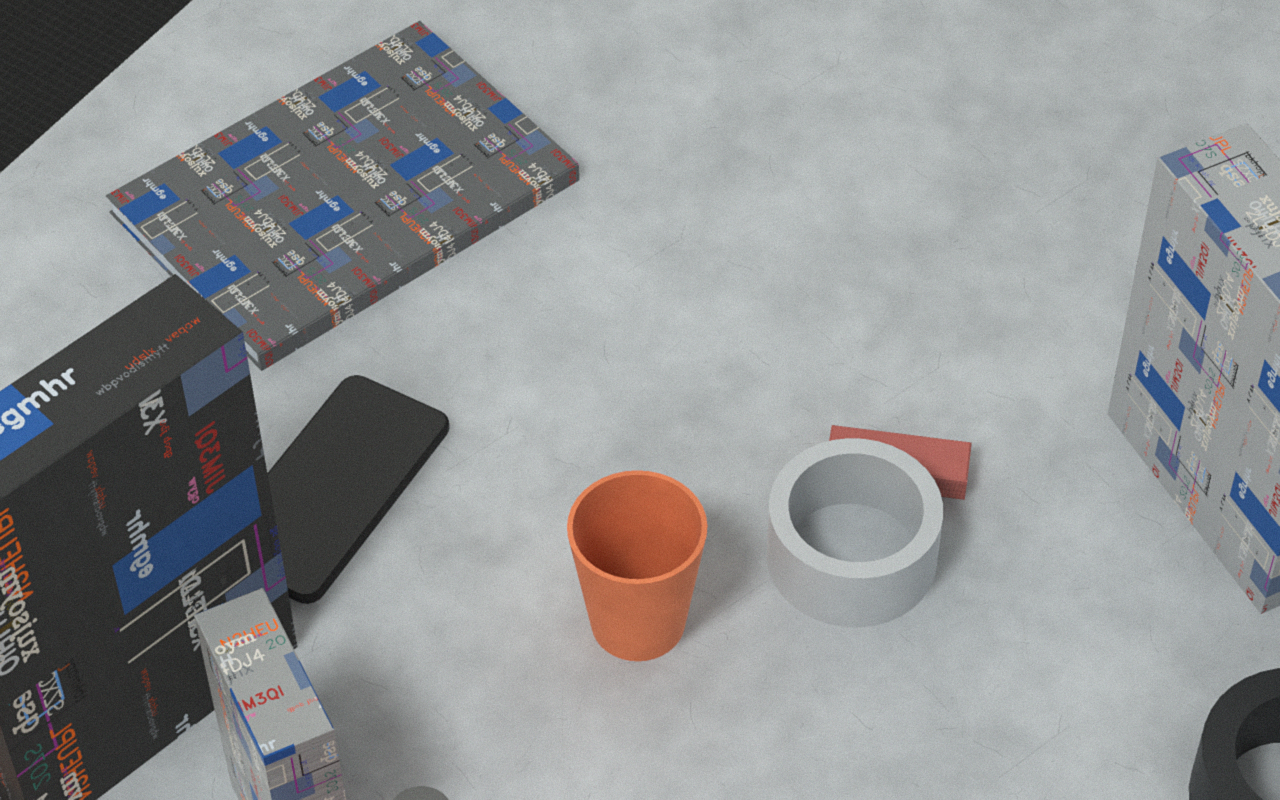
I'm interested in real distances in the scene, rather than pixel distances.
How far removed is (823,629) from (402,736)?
24.4 cm

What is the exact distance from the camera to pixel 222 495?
1484 mm

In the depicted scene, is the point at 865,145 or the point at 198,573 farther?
the point at 865,145

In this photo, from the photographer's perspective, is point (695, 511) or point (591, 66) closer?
point (695, 511)

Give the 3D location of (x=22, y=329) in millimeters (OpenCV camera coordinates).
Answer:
(-377, -43, 1776)

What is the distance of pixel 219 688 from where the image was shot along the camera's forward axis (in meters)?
1.459

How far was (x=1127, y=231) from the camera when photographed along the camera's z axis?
5.977ft

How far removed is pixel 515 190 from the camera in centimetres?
182.4

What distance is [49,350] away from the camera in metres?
1.765

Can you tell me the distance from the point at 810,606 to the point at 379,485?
262 millimetres

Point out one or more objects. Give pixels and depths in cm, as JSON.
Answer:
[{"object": "book", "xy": [343, 191], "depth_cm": 182.4}, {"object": "cup", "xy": [637, 545], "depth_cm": 162.8}]

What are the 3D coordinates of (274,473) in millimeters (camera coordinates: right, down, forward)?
(-213, 43, 1695)

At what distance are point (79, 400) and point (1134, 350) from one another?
0.618 metres

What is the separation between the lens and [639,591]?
155.1 cm

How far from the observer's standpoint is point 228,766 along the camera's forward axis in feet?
5.094

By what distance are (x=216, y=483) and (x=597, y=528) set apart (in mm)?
234

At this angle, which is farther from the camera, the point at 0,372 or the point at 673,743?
the point at 0,372

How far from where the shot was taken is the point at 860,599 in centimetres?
161.4
